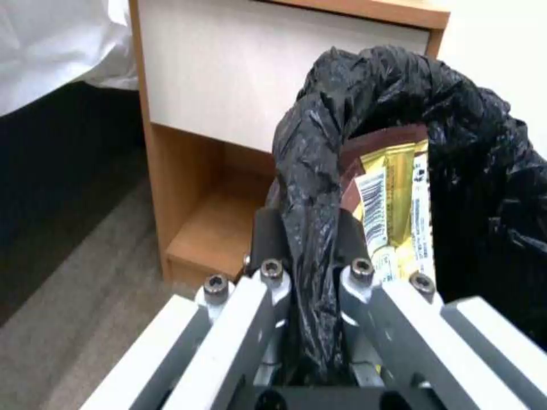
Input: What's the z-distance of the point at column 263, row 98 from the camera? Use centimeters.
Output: 36.7cm
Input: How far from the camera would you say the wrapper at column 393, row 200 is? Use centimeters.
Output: 17.2cm
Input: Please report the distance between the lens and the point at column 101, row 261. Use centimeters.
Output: 61.0cm
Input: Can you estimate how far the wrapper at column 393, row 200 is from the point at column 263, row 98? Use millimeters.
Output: 237mm
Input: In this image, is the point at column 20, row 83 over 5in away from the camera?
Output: Yes
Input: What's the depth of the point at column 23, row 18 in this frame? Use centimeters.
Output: 26.2cm
